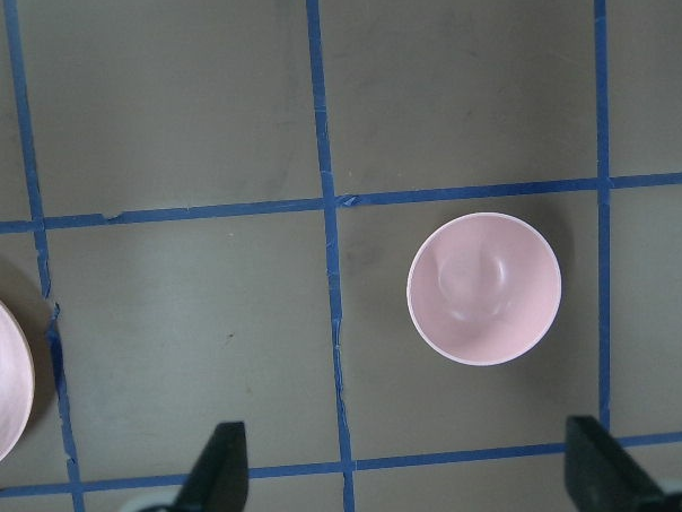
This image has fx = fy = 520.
**Question:** Would a 140 millimeters advance of the TCP along its approach vector fall short of the bowl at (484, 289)?
**Answer:** yes

**Question:** Exercise: find the lateral displacement from the fingertips to the bowl. (Unit: mm) Use signs: + is right.
**Answer:** +89

